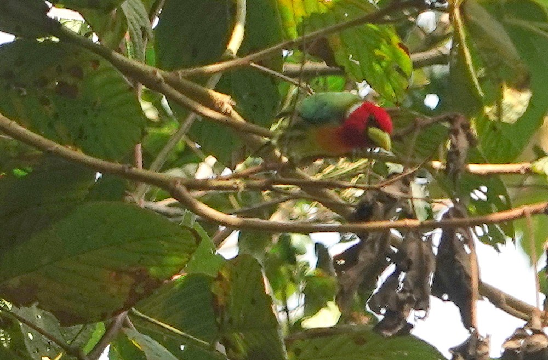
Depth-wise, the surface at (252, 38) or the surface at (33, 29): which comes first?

surface at (33, 29)

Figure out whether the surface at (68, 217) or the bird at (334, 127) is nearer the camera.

surface at (68, 217)

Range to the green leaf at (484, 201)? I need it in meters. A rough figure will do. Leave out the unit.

1.3

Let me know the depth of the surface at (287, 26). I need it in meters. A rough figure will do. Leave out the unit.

1.3

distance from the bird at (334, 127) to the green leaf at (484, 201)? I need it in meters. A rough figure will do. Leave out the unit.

0.2

